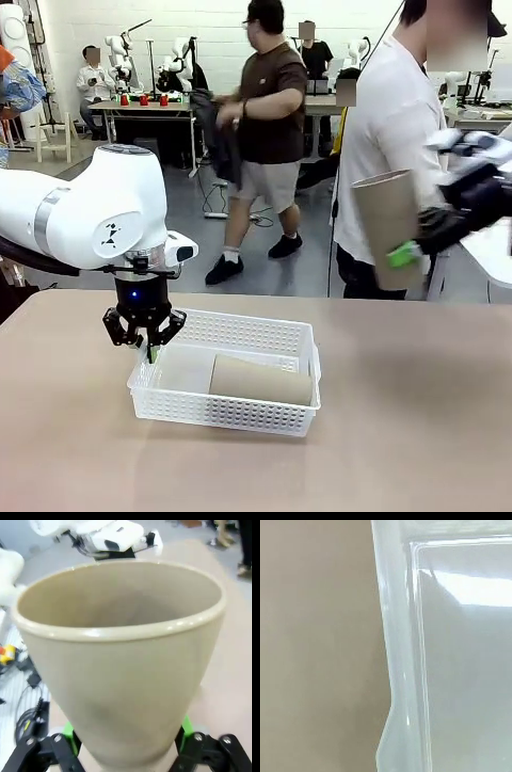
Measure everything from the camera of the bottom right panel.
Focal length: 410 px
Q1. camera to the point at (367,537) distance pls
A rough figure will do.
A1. 20 cm

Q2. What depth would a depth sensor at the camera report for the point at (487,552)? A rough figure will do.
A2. 18 cm

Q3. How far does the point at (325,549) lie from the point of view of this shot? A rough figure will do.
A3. 20 cm

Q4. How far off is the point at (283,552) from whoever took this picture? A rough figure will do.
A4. 20 cm

